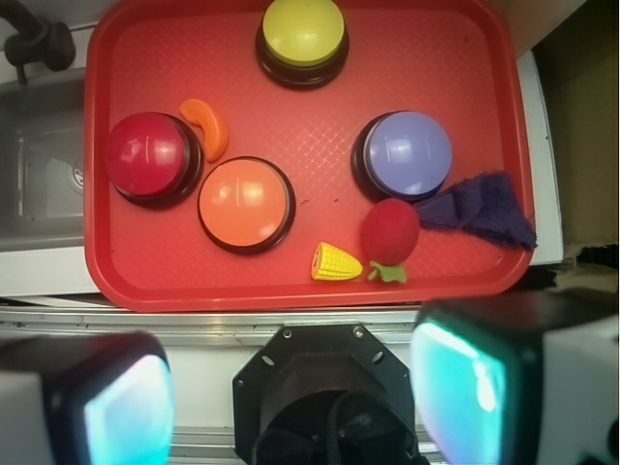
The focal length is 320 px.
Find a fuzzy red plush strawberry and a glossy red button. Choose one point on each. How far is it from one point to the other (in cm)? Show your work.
Fuzzy red plush strawberry: at (389, 232), depth: about 25.2 cm
Glossy red button: at (148, 156), depth: about 25.8 cm
Offset across the image: about 20.5 cm
Depth offset = 25.8 - 25.2 = 0.6 cm
Distance = sqrt(offset across the image^2 + depth offset^2) = sqrt(20.5^2 + 0.6^2) = 20.5 cm
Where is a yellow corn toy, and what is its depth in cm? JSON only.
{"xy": [335, 263], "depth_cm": 26.7}
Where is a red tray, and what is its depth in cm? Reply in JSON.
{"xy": [125, 280], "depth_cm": 28.9}
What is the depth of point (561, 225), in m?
0.30
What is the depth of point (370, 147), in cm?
26.1
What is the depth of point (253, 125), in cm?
29.4
